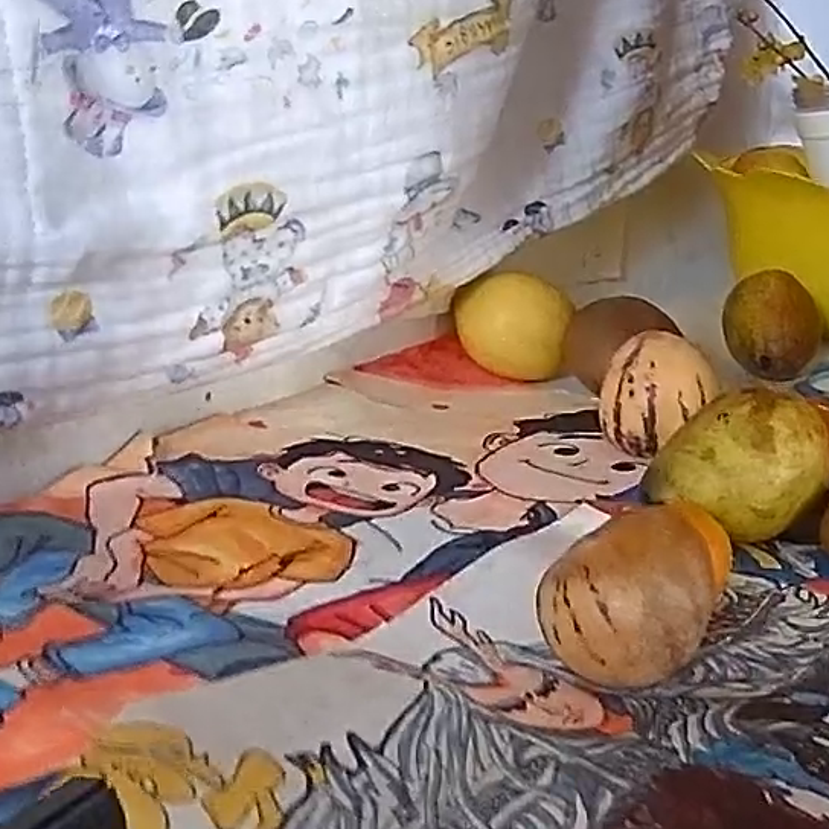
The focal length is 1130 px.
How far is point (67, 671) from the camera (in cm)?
28.3
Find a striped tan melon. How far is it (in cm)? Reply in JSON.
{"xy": [631, 595], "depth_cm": 27.6}
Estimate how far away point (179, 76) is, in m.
0.345
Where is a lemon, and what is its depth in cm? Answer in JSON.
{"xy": [512, 323], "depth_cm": 53.3}
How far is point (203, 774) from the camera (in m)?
0.231
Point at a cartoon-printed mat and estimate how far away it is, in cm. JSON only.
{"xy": [326, 785], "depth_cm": 23.7}
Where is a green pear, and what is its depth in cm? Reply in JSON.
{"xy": [745, 465], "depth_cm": 36.0}
